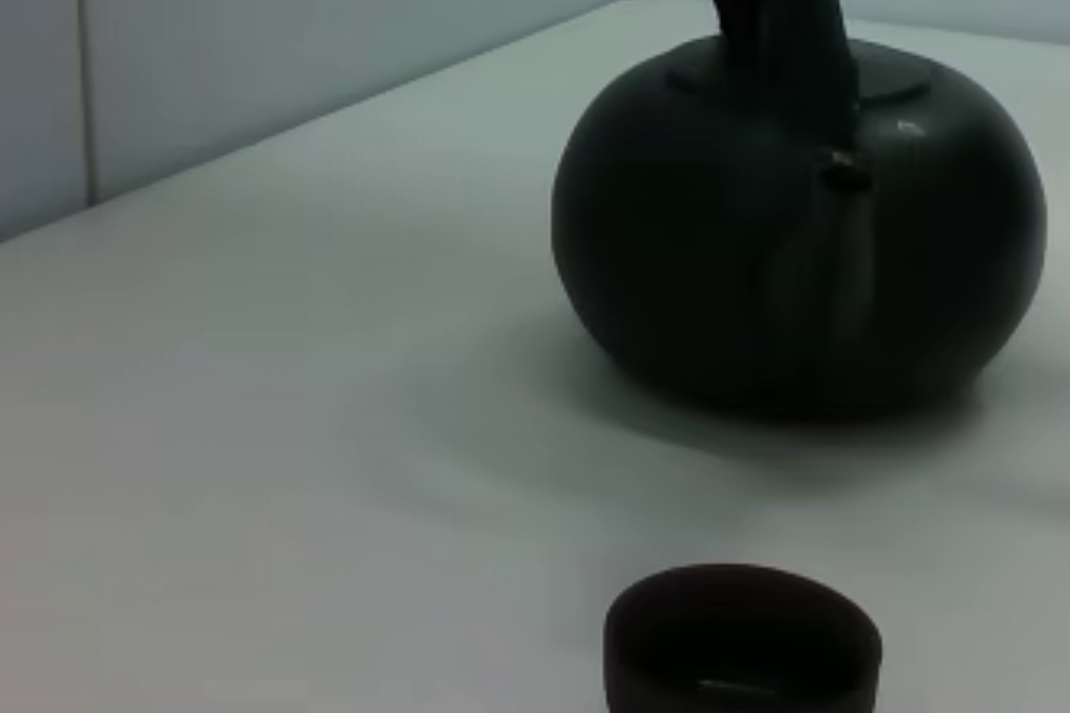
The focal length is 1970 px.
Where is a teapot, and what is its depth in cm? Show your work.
Position in the image: (799, 215)
Opposite edges: (637, 66), (1040, 261)
Size in the image = sqrt((1040 - 637)**2 + (261 - 66)**2) = 448 px
Actual size ~ 11.9 cm
Depth = focal length * actual size / size in the image = 1970 * 11.9 / 448 = 52.3 cm
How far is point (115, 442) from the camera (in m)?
0.521
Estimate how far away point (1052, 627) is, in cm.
42.9
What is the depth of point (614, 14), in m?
1.000
